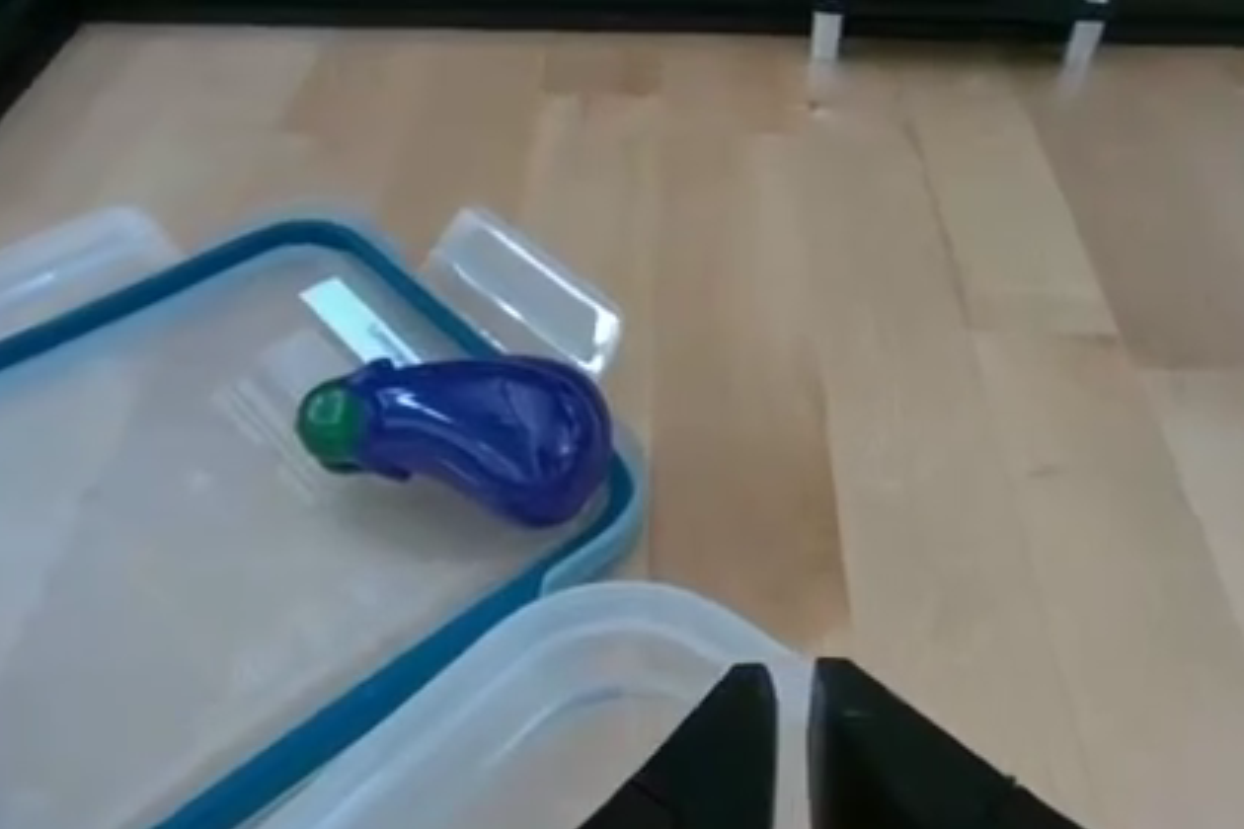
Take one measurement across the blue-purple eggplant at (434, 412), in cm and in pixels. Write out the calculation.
True size ≈ 6.7 cm
Edge pixels: (330, 382), (611, 463)
Size in the image = √((611 - 330)² + (463 - 382)²) = 292 px
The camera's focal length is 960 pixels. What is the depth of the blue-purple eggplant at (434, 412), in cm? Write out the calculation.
Depth = focal length × true size / size in the image = 960 × 6.7 / 292 = 22.0 cm
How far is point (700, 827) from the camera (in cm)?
6.7
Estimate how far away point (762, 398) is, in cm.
26.8
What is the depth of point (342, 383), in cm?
21.8
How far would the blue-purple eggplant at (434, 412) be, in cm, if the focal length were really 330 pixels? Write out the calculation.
Depth = focal length × true size / size in the image = 330 × 6.7 / 292 = 7.6 cm
